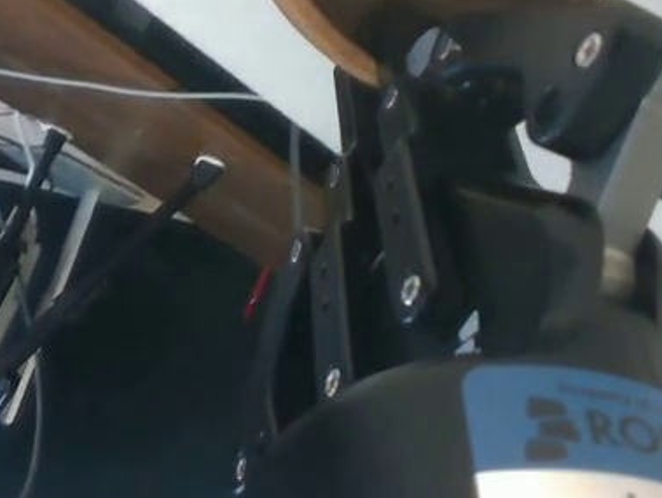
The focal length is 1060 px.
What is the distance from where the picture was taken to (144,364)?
163.0 centimetres

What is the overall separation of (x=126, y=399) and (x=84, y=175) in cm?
37.5

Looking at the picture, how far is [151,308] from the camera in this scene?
1.595 m

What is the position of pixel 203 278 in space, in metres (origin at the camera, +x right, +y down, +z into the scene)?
(-0.186, 0.044, 1.542)

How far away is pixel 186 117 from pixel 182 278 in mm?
632

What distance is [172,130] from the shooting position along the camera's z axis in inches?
39.56

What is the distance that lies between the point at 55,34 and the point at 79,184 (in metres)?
0.692

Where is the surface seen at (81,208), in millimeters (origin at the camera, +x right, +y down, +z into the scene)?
(-375, -60, 1573)

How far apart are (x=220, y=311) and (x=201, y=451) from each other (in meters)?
0.212

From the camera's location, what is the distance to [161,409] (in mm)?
1617

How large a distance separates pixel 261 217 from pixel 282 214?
0.068m

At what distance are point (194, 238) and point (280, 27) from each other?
0.977 meters

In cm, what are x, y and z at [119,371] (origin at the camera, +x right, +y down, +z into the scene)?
(-32.9, 19.1, 164.7)

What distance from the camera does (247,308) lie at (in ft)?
4.990

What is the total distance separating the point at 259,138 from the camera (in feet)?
3.162

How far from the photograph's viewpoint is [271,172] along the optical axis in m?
1.003

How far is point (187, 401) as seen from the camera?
1601mm

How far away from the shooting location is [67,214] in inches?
63.33
